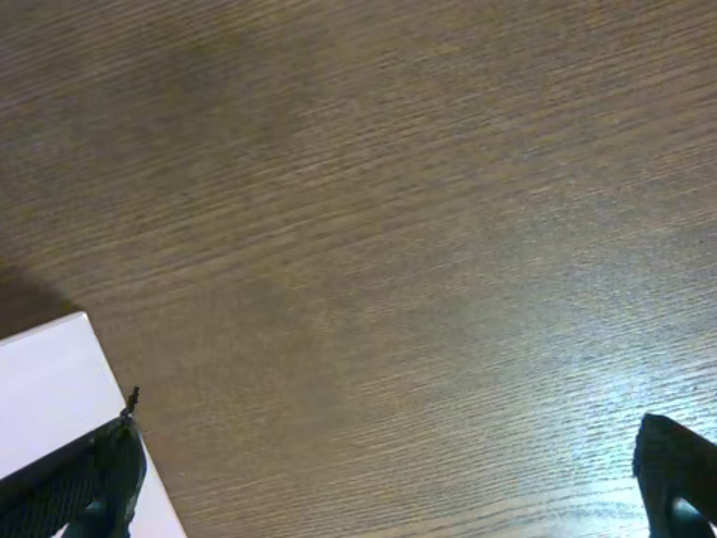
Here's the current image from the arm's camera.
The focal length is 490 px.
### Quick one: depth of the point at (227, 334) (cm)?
23.5 cm

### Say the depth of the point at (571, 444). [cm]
22.9 cm

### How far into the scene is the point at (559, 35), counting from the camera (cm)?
20.2 cm

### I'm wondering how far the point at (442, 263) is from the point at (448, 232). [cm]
1.5 cm

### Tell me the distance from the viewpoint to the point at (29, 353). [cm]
24.3 cm

